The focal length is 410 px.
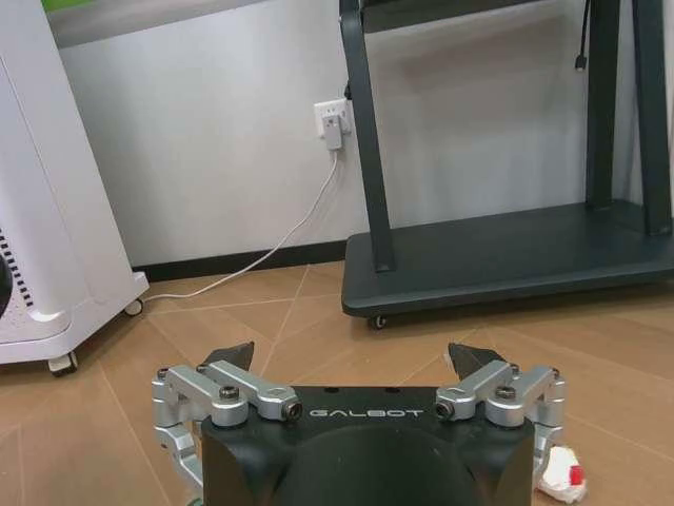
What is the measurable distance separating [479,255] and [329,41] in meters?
0.644

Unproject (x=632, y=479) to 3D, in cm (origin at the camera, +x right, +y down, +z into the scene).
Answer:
(31.4, 23.3, 42.8)

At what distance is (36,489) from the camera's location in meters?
0.550

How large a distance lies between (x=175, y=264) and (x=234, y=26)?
694 mm

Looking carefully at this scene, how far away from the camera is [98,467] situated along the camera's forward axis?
568mm

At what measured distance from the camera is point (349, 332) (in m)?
0.809

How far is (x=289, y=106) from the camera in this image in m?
1.087

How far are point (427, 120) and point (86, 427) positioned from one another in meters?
0.979

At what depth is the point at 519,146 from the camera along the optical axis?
1.053 metres

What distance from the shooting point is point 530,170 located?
3.509ft

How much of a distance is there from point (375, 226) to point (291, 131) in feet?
1.451

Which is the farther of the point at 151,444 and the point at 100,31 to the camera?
the point at 100,31

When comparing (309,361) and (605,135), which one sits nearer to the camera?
(309,361)

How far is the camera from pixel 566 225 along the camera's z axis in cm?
92.2

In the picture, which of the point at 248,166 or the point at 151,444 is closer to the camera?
the point at 151,444

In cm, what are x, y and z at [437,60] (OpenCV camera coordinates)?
(26.0, -48.0, 100.7)

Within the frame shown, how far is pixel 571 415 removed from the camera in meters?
0.518
